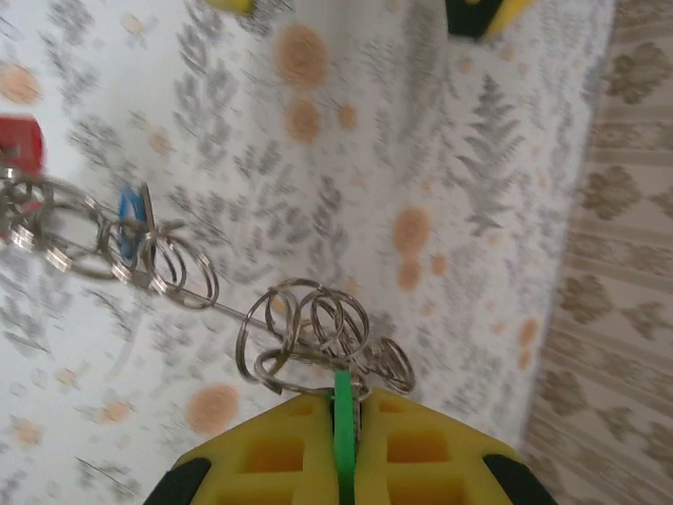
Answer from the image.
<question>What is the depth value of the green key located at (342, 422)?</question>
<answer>7.0 cm.</answer>
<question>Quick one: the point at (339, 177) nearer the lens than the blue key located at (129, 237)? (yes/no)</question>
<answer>No.</answer>
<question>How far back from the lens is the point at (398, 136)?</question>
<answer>34.0 cm.</answer>
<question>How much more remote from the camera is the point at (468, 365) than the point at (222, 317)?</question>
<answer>18.0 cm.</answer>
